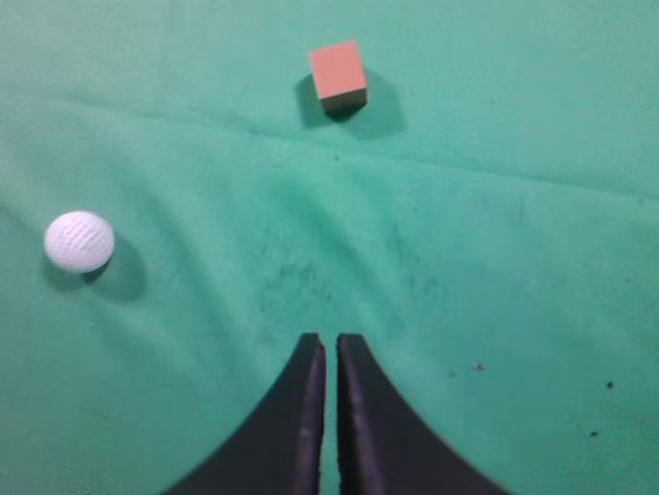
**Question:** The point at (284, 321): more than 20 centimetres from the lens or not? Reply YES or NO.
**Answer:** YES

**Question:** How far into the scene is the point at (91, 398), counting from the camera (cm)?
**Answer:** 35.2 centimetres

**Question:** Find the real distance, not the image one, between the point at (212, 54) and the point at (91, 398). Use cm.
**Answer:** 25.6 centimetres

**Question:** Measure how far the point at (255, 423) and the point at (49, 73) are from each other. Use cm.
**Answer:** 39.4 centimetres

